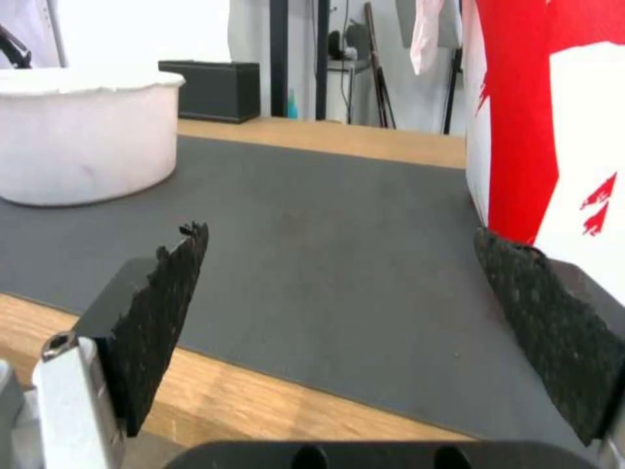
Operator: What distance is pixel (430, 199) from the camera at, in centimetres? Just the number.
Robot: 43.3
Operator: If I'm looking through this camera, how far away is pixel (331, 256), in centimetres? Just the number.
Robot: 31.4
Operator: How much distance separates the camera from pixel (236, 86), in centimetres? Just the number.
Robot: 69.8
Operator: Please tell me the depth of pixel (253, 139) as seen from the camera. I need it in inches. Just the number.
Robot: 25.0
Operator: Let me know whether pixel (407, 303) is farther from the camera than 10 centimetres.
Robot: Yes.
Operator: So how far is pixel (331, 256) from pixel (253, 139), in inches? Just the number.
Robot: 15.2
